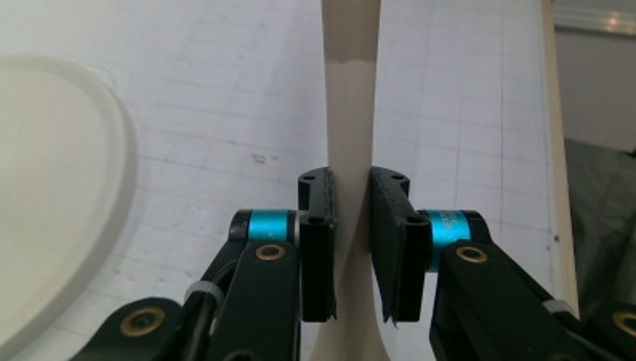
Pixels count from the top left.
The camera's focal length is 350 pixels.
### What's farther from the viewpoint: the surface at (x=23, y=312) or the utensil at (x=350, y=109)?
surface at (x=23, y=312)

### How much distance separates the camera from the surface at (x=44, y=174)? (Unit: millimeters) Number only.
196

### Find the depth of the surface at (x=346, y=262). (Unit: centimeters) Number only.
9.0

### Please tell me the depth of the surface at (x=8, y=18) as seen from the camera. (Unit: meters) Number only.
0.273

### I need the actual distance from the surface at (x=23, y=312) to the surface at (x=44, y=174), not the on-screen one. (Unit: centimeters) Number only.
7.5

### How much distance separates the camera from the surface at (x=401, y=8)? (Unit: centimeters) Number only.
25.0

